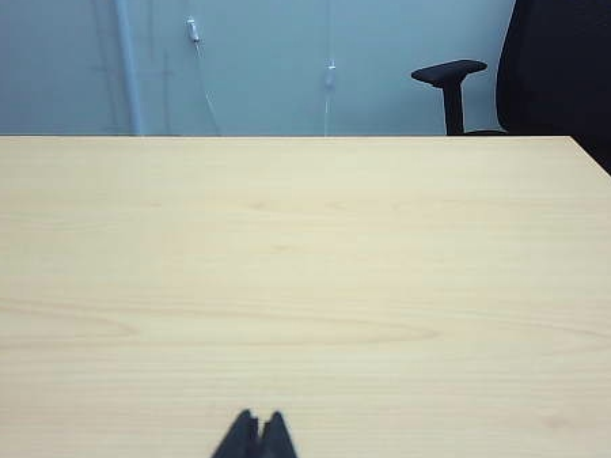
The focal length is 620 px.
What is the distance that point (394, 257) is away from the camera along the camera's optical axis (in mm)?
496

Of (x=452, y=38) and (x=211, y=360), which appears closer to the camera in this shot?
(x=211, y=360)

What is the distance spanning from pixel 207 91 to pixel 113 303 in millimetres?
1503

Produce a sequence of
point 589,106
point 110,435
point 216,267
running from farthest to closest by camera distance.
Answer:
point 589,106, point 216,267, point 110,435

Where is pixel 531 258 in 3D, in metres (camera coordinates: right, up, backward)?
(0.182, -0.024, -0.494)

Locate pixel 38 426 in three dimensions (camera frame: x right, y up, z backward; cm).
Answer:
(-14.1, -10.4, -33.8)

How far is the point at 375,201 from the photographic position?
59.2 centimetres

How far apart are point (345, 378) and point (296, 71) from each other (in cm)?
155.2

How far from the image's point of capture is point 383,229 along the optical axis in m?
0.542

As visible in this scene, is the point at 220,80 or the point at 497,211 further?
the point at 220,80

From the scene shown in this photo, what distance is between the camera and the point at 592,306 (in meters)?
0.435

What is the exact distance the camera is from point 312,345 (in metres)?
0.396

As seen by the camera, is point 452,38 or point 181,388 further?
point 452,38

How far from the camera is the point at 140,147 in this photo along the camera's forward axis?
72.8 centimetres

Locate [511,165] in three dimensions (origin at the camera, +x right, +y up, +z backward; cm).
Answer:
(22.7, 7.0, -67.3)

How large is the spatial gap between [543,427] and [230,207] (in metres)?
0.340

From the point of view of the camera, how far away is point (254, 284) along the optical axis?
46.1 cm

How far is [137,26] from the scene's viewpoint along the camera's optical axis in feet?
5.788

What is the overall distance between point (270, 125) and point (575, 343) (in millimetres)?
1585

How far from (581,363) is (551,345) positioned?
0.021 meters

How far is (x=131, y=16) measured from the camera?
1750 millimetres

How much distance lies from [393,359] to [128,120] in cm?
168.9

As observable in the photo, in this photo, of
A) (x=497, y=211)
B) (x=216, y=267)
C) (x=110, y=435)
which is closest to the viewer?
(x=110, y=435)
